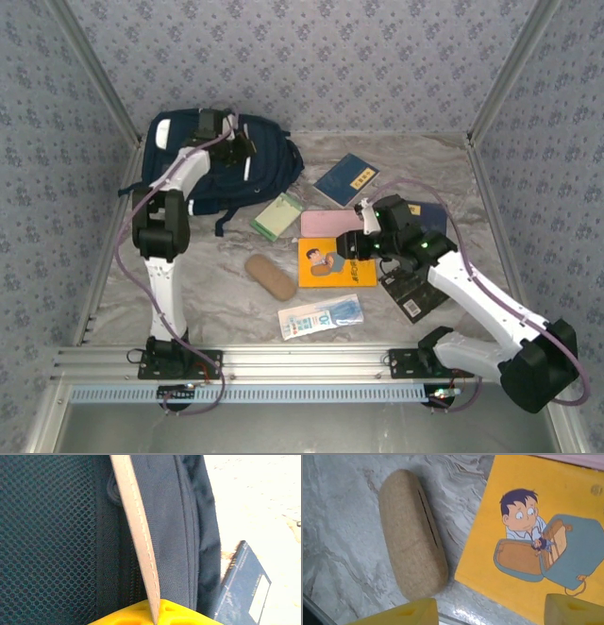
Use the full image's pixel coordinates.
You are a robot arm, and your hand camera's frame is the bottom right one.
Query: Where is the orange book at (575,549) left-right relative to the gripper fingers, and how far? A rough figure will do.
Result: right 7 cm
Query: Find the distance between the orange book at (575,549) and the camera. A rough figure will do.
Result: 23 cm
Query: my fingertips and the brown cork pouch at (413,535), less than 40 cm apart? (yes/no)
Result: yes
